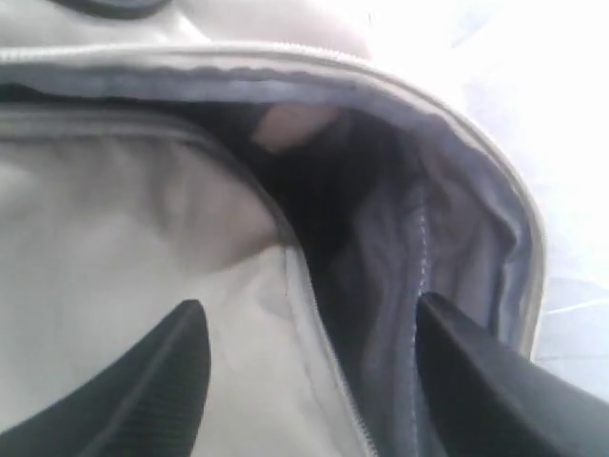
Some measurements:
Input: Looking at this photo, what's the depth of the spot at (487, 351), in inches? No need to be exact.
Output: about 3 in
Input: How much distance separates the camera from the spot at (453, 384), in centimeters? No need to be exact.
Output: about 10 cm
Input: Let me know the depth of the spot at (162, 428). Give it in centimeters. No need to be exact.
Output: about 9 cm
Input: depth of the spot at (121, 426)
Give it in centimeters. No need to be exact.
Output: about 7 cm
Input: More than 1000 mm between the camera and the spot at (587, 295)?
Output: no
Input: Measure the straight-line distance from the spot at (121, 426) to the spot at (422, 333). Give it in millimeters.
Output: about 72 mm
